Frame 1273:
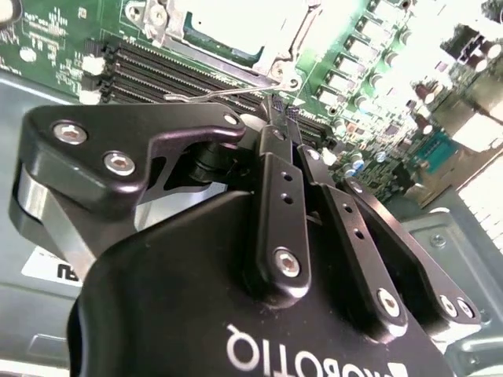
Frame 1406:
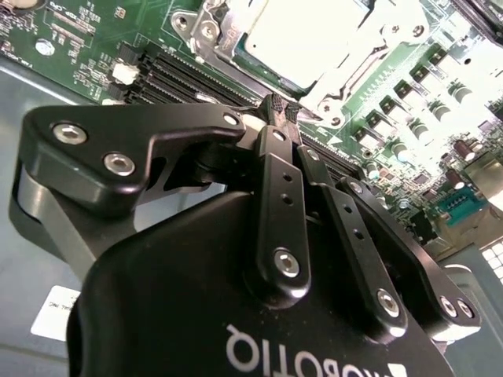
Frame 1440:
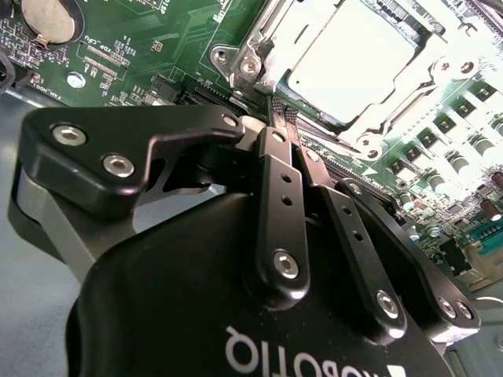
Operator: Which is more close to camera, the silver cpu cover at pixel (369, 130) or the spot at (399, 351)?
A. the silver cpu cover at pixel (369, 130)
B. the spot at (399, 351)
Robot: B. the spot at (399, 351)
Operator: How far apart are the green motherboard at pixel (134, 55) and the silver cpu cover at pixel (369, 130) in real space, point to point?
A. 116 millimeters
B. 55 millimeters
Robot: A. 116 millimeters
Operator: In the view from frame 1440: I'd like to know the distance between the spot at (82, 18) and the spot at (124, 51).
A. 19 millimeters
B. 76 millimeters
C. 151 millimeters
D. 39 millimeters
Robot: A. 19 millimeters
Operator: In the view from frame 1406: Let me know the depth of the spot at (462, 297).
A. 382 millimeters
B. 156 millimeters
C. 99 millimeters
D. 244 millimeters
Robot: C. 99 millimeters
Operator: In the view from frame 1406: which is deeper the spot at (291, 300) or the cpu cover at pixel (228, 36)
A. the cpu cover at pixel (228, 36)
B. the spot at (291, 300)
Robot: A. the cpu cover at pixel (228, 36)
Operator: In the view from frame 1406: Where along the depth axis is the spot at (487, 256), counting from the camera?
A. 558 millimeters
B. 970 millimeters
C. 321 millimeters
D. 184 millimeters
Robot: D. 184 millimeters
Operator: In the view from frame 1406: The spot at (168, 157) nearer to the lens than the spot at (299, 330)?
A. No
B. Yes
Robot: A. No
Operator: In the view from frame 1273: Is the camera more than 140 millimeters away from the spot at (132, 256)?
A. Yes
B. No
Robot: B. No
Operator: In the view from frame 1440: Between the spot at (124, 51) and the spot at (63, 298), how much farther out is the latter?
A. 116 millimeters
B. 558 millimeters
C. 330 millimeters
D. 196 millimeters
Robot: A. 116 millimeters
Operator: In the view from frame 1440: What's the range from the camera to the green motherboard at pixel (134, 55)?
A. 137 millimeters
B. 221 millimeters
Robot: A. 137 millimeters
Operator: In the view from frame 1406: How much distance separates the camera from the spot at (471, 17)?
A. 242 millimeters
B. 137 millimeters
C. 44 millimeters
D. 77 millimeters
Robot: B. 137 millimeters
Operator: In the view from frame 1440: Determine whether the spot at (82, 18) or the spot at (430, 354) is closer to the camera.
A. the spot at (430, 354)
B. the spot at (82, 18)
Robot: A. the spot at (430, 354)
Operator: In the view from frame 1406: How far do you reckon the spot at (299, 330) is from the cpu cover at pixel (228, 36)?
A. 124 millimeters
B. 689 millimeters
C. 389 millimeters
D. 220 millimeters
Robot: A. 124 millimeters
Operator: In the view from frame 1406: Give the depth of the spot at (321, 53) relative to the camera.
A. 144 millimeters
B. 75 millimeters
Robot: A. 144 millimeters
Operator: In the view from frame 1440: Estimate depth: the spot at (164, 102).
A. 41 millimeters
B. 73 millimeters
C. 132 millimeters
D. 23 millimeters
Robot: C. 132 millimeters
